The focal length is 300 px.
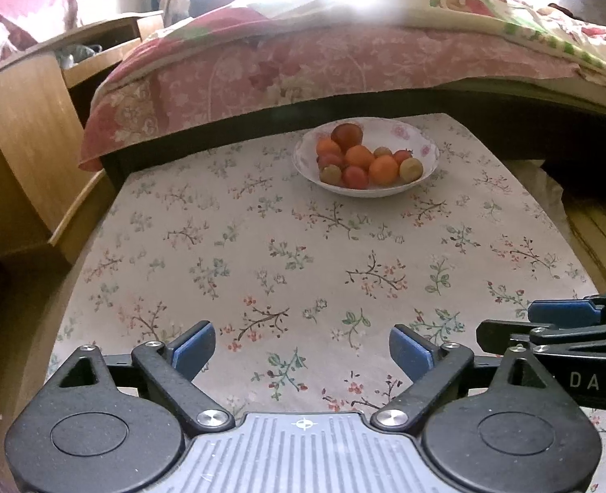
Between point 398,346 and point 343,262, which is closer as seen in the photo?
point 398,346

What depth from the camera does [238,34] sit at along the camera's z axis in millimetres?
368

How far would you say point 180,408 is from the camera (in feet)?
0.204

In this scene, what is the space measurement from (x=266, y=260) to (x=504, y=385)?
256 millimetres

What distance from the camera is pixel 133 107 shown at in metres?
0.411

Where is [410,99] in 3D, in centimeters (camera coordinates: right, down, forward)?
(18.1, -24.9, 44.9)

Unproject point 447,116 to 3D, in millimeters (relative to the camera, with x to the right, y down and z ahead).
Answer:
(252, -229, 457)

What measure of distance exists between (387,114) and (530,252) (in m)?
0.324

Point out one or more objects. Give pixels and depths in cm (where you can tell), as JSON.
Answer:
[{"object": "wooden cabinet", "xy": [24, 145]}, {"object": "bed", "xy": [289, 67], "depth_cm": 41.2}, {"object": "white bowl", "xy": [425, 167], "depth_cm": 33.6}, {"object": "table", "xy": [232, 243], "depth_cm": 32.4}]

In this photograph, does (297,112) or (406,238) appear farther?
(297,112)

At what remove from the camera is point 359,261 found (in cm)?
28.6

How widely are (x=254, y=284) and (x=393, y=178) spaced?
19.3 centimetres

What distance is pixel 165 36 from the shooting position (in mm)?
370

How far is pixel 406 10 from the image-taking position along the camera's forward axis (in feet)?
1.202

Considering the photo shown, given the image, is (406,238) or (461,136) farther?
(461,136)

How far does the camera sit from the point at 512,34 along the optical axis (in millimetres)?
365

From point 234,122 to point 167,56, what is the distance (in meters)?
0.162

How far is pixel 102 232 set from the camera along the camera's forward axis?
1.211ft
